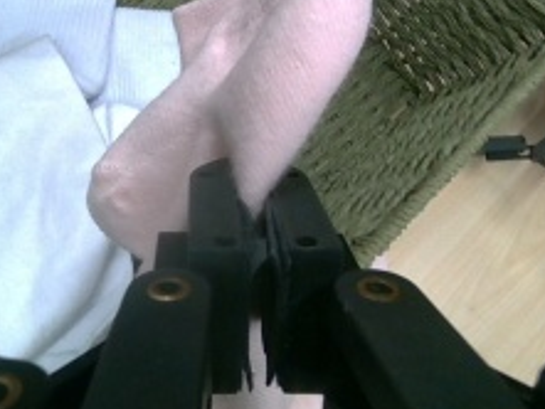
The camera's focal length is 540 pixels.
- From this vantage point, how far off is the pink sock near 250,94? Give it in m. Round it. It may not be in the frame, in which case answer "null".
- approx. 0.10 m
